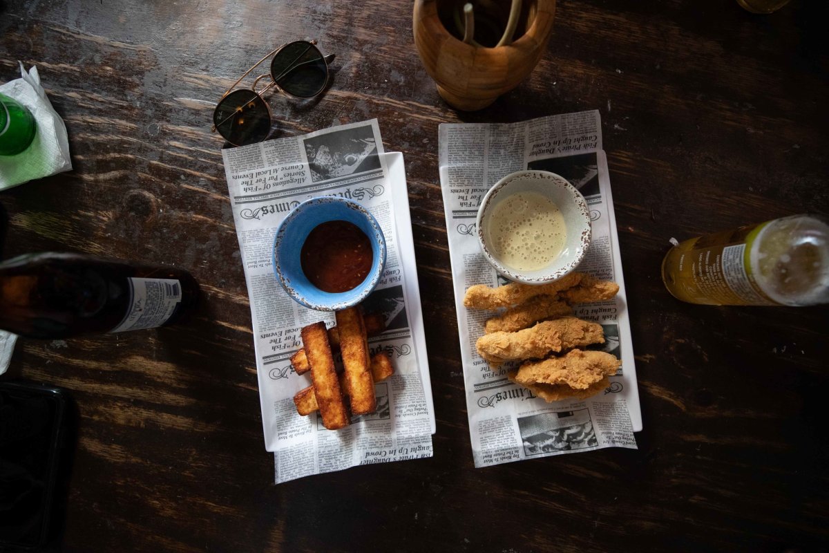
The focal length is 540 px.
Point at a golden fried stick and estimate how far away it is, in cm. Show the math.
Location: (539, 340)
Edges: (478, 350), (602, 330)
Size in the image = √((602 - 478)² + (350 - 330)²) = 126 px
Physical size ≈ 12.0 cm
Depth = focal length × physical size / size in the image = 540 × 12.0 / 126 = 51.4 cm
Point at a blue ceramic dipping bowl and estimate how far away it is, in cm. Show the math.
Location: (298, 238)
Edges: (305, 306), (342, 198)
Size in the image = √((342 - 305)² + (306 - 198)²) = 114 px
Physical size ≈ 10.6 cm
Depth = focal length × physical size / size in the image = 540 × 10.6 / 114 = 50.2 cm
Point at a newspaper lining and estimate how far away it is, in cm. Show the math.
Location: (284, 319)
Edges: (307, 134), (354, 465)
Size in the image = √((354 - 307)² + (465 - 134)²) = 334 px
Physical size ≈ 34.1 cm
Depth = focal length × physical size / size in the image = 540 × 34.1 / 334 = 55.1 cm
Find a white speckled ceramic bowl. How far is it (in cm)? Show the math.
Location: (564, 204)
Edges: (500, 180), (577, 265)
Size in the image = √((577 - 500)² + (265 - 180)²) = 115 px
Physical size ≈ 10.7 cm
Depth = focal length × physical size / size in the image = 540 × 10.7 / 115 = 50.2 cm
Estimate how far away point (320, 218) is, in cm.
52.3
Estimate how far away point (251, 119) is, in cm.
56.0
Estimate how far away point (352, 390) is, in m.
0.52
